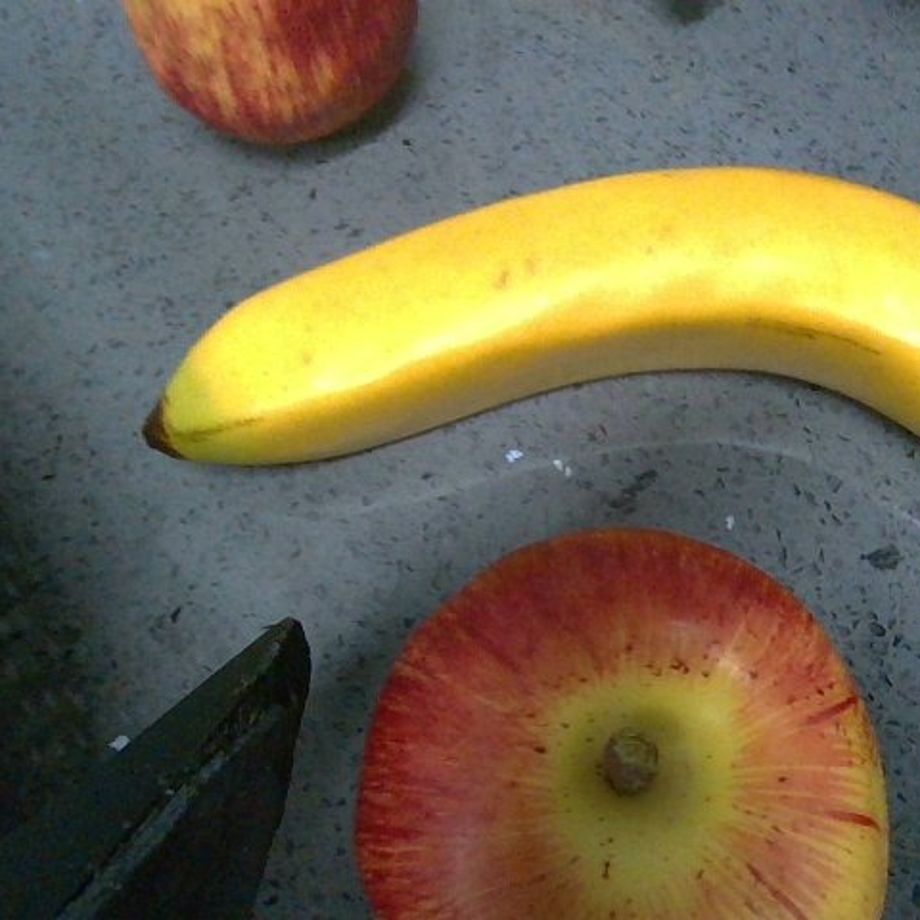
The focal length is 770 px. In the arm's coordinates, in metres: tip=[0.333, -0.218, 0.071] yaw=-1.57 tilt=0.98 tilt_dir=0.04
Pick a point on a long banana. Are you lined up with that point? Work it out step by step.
Long banana: pixel (664, 288)
Where the gripper would land if it went straight down: (614, 632)
Offset right in the image ≈ 0.012 m
Offset up in the image ≈ 0.069 m
Image right, in the arm's axes = (cos(yaw), sin(yaw)) = (cos(-1.57), sin(-1.57)) = (0.001, -1.000)
Image up, in the arm's axes = (-sin(yaw), cos(yaw)) = (1.000, 0.001)
Move = offset right × image right + offset up × image up = 0.012 × (0.001, -1.000) + 0.069 × (1.000, 0.001) = (0.069, -0.012) m
Goal = tip + move = (0.333, -0.218) + (0.069, -0.012) = (0.402, -0.230) m
Length of the move = √(0.069² + (-0.012)²) = 0.070 m
Lined up (within 0.02 m)? 0.070 ≥ 0.02, so no
